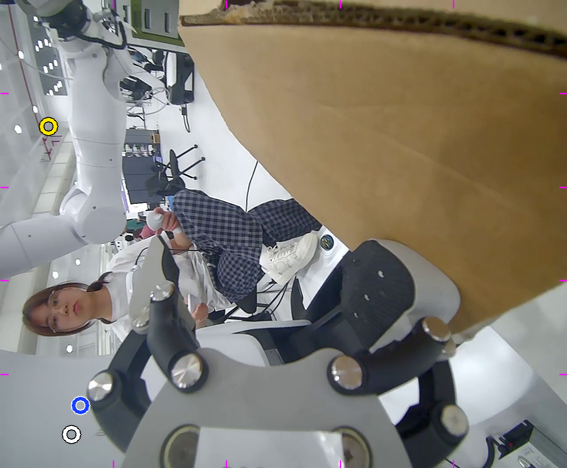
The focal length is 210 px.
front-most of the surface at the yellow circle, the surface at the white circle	surface at the white circle
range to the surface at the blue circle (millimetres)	215
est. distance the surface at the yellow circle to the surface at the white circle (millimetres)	7208
